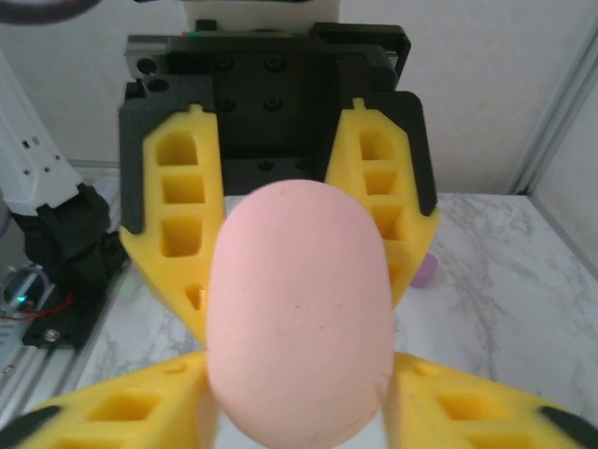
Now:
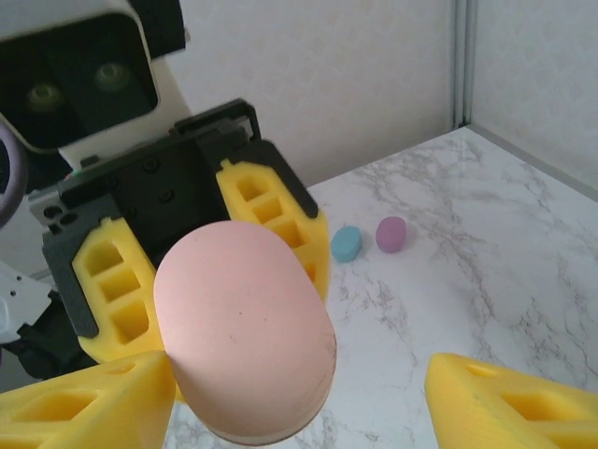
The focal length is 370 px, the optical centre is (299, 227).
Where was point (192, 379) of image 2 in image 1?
moved
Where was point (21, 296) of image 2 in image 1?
[53, 175]
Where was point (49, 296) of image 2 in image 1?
[77, 187]
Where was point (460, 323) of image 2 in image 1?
hidden
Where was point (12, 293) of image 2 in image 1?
[46, 169]
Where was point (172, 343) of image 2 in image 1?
moved
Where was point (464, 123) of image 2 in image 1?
[525, 192]
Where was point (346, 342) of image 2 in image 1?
hidden
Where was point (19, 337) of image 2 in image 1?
[36, 214]
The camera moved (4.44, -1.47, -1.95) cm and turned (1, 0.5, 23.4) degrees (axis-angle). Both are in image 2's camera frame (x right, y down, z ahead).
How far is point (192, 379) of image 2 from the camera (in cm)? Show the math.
Same point in image 1: it moved, so can't triangulate
Estimated depth ≈ 8.4 cm
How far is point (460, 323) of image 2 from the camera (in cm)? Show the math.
Same point in image 1: hidden, so can't triangulate
Estimated depth ≈ 43.9 cm
